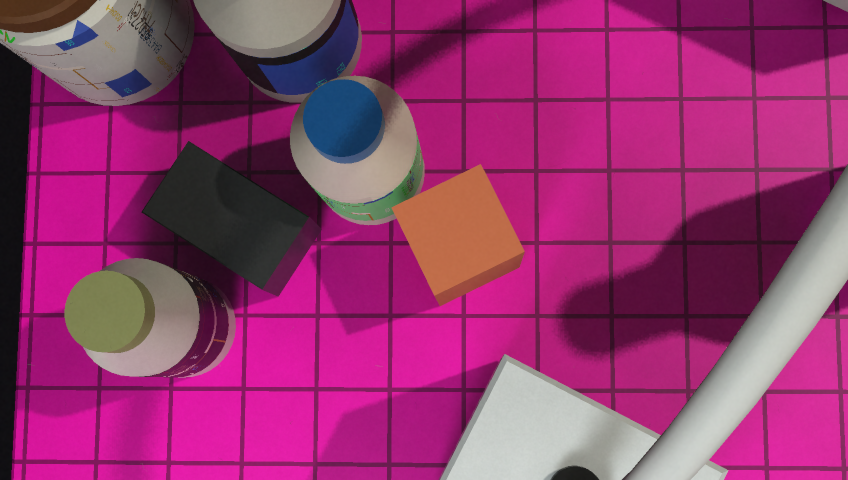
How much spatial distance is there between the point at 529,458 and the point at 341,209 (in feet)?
0.477

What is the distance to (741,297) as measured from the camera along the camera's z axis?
511 mm

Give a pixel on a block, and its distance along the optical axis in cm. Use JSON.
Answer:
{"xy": [460, 235], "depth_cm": 45.8}

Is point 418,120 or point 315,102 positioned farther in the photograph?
point 418,120

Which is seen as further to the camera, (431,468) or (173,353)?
(431,468)

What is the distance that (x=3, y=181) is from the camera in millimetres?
1167

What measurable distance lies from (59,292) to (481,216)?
0.211 meters

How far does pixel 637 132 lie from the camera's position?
523 mm

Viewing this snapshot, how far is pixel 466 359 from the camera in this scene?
51.4 cm

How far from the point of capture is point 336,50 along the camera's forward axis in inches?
19.27

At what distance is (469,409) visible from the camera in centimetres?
51.1

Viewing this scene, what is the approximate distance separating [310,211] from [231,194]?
5.0 cm

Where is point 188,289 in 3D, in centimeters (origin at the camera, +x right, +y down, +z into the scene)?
(-9.5, 2.0, 44.8)

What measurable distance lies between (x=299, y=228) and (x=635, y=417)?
0.174m

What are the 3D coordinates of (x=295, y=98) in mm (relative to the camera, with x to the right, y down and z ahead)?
(-61, -67, 526)

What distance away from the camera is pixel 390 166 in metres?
0.444

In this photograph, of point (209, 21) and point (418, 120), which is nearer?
point (209, 21)

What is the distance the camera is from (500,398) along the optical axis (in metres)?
0.404
